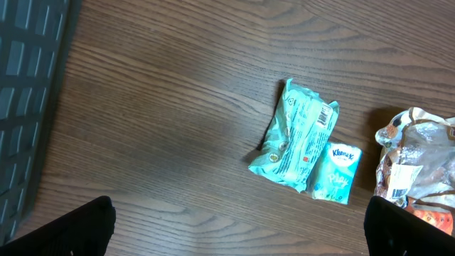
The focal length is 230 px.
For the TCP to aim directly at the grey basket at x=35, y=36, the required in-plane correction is 0.160m left and 0.057m up.
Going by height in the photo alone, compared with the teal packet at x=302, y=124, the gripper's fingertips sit lower.
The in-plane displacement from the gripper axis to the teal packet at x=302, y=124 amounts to 0.088m right and 0.043m down.
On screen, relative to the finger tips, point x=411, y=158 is higher.
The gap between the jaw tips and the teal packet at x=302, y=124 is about 0.203m.
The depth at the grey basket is 0.190m.
